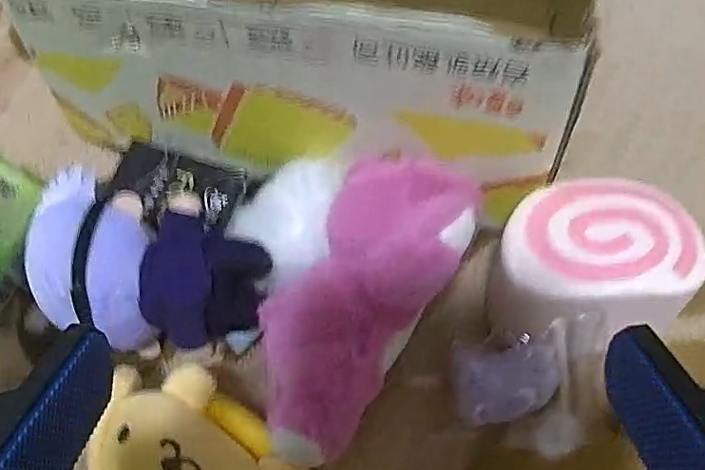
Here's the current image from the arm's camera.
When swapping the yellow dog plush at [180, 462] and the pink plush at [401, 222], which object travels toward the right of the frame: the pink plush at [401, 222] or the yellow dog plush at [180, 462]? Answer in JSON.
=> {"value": "the yellow dog plush"}
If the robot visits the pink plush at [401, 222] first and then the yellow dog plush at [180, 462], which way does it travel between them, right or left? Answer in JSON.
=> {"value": "left"}
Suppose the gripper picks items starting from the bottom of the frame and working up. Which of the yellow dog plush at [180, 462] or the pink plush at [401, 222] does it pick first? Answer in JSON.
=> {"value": "the yellow dog plush"}
